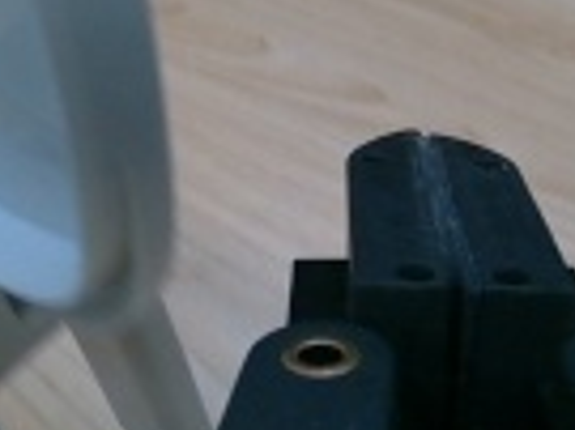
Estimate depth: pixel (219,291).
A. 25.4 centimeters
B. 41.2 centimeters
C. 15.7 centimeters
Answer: A
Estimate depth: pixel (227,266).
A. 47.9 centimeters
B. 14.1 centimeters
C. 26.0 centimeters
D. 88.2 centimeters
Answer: C
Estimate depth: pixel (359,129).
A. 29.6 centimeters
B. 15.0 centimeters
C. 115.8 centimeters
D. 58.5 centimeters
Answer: A
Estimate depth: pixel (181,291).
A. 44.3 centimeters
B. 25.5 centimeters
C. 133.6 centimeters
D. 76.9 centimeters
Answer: B
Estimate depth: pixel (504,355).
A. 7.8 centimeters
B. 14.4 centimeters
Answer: A
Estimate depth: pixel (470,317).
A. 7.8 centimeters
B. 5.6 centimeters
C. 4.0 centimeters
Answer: A
